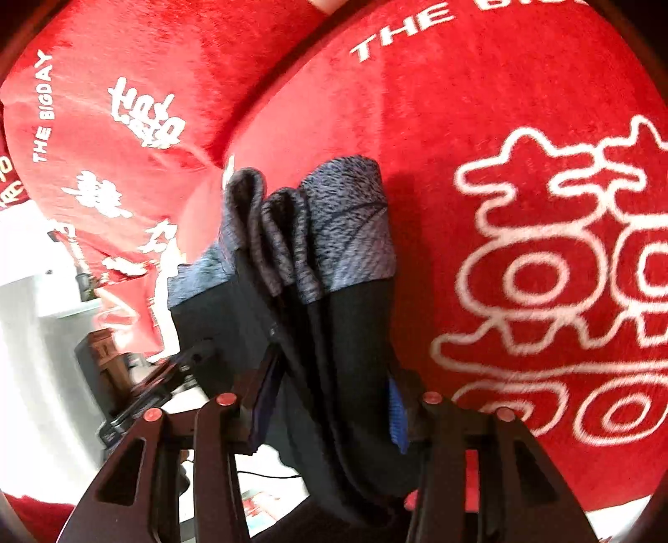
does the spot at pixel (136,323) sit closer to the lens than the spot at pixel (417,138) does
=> No.
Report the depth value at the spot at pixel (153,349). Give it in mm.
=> The estimated depth of the spot at pixel (153,349) from the camera is 1165mm.
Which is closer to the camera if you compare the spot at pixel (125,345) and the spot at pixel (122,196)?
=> For the spot at pixel (125,345) versus the spot at pixel (122,196), closer to the camera is the spot at pixel (122,196).
